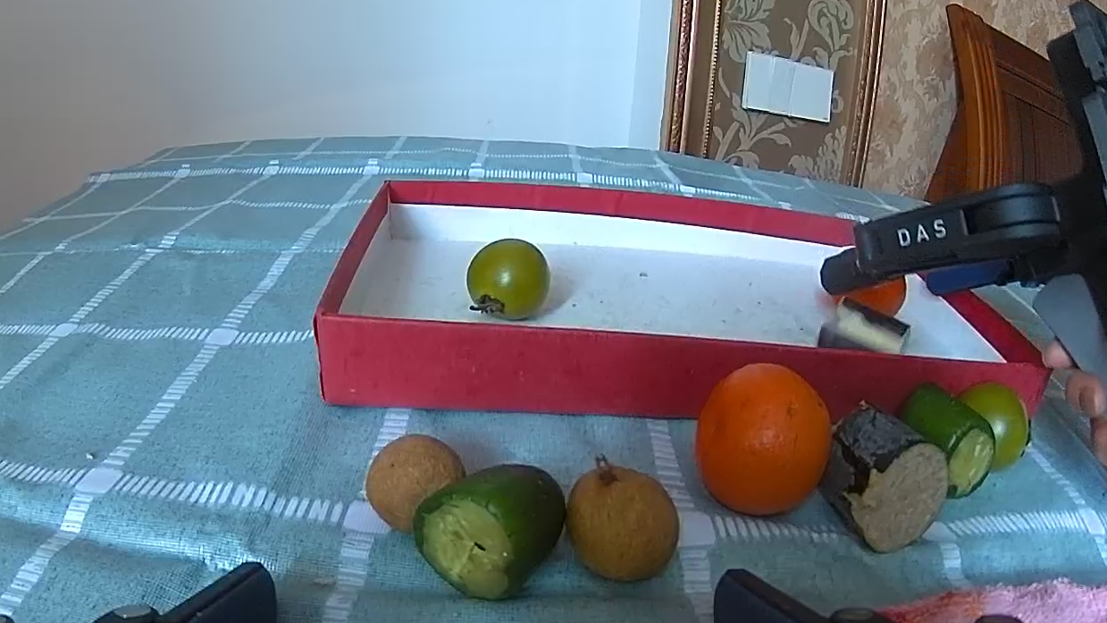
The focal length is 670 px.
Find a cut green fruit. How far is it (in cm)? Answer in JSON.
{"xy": [486, 530], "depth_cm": 14.4}
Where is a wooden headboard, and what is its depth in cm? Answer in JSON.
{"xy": [1012, 130], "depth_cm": 90.2}
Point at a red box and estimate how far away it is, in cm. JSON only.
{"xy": [645, 352], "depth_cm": 20.9}
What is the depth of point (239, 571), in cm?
13.3
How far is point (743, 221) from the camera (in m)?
0.37
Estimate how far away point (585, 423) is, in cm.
22.4
